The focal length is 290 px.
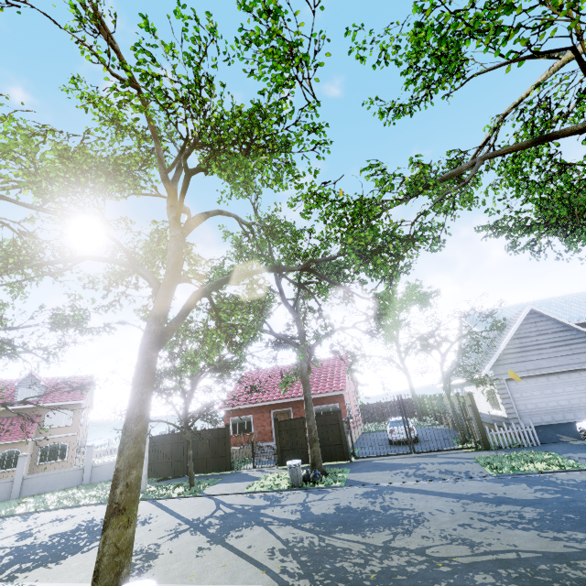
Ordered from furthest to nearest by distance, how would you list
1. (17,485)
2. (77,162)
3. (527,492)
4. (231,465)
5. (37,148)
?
(17,485) > (231,465) > (77,162) > (527,492) > (37,148)

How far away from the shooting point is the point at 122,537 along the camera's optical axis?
5414mm

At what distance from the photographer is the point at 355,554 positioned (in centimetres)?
634

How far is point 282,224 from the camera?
15.4 metres

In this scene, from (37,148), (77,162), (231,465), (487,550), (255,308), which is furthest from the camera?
(231,465)

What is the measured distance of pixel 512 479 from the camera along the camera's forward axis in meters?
9.85

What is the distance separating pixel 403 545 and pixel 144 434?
20.1ft

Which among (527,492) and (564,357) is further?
(564,357)

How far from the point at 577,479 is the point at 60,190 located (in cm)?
1633

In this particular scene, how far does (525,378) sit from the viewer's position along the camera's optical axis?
1605 cm

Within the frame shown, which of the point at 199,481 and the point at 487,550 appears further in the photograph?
the point at 199,481

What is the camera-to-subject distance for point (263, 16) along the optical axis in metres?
6.27

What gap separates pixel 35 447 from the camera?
27.0m

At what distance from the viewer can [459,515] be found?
7578 mm

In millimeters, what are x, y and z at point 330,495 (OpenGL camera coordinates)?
(1384, -7387, -10672)

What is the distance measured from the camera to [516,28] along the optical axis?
16.6 feet

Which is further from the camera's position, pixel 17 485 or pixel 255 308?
pixel 17 485

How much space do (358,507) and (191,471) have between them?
9.58 meters

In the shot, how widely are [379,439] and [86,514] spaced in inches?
691

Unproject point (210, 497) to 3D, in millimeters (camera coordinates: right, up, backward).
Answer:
(-3624, -8949, -12812)

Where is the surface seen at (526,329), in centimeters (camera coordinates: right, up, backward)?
(1331, -206, -1667)

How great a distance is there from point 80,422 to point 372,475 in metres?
30.9

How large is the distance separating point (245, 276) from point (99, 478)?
2182 centimetres
